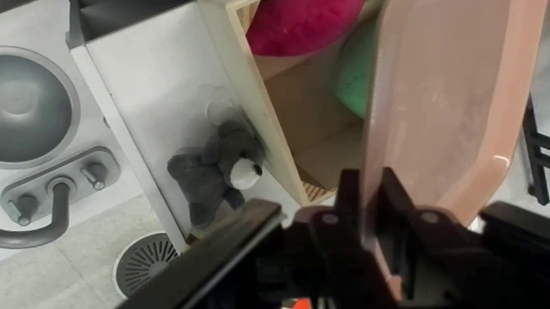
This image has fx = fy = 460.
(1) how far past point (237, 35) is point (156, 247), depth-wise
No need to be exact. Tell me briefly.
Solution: Looks like 98 cm.
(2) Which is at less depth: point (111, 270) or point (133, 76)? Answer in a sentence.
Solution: Point (133, 76) is in front.
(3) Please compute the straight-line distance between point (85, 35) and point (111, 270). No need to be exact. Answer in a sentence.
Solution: I'd say 106 cm.
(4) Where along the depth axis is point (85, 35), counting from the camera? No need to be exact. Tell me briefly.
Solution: 29 cm, roughly.
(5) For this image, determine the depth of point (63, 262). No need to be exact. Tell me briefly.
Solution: Estimated at 118 cm.
